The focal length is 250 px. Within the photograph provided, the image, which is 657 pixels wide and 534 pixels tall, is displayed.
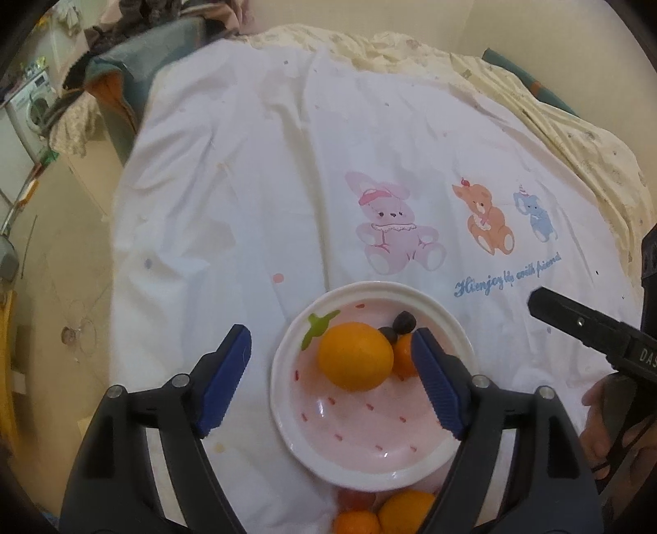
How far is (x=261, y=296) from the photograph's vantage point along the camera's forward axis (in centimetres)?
22.9

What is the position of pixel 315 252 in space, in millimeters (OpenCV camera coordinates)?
(-15, -12, 266)

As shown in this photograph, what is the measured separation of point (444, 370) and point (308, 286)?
18.2 centimetres

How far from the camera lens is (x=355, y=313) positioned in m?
0.242

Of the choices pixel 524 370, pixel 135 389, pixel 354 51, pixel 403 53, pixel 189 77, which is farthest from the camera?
pixel 403 53

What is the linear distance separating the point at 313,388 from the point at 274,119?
384 mm

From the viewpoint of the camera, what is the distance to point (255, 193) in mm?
281

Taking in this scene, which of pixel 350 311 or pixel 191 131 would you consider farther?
pixel 191 131

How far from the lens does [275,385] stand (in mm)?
186

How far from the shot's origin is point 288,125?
341 mm

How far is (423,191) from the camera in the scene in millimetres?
340

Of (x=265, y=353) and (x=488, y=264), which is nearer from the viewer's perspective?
(x=265, y=353)

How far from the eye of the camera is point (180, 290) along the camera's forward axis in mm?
199

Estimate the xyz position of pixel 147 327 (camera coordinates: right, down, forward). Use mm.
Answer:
(-166, 58, 182)

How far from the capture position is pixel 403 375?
0.219m

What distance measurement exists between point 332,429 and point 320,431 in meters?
0.012

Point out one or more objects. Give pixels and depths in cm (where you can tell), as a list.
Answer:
- pink strawberry-patterned plate (361, 447): 18.3 cm
- white sheet (287, 185): 29.8 cm
- cream quilt (575, 131)
- small red fruit (357, 496)

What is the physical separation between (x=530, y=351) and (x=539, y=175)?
0.474m
